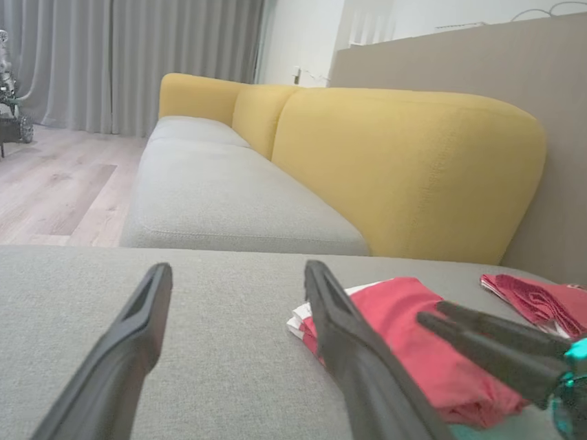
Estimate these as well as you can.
> What's the distance from my viewpoint to the grey seat near (222, 200)?
0.79 meters.
> need distance the surface at (235, 25) to the grey seat near (222, 200)
3.47 meters.
> Next, the distance between the surface at (231, 95) and the surface at (195, 117).
0.40 meters.
> Is the surface at (503, 156) located more distant from the camera compared to the surface at (274, 55)? True or false?
False.
